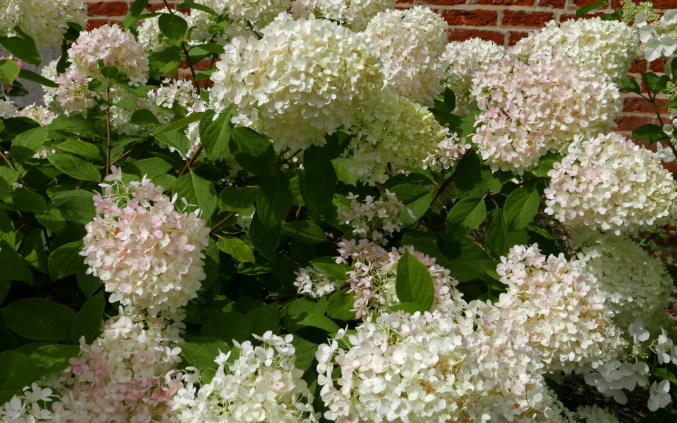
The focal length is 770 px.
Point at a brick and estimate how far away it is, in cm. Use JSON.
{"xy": [476, 34], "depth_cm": 265.2}
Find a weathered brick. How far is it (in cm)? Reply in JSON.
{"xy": [471, 17], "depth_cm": 264.6}
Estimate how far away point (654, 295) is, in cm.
157.3
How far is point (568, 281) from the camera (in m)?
1.361
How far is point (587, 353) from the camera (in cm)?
135.0
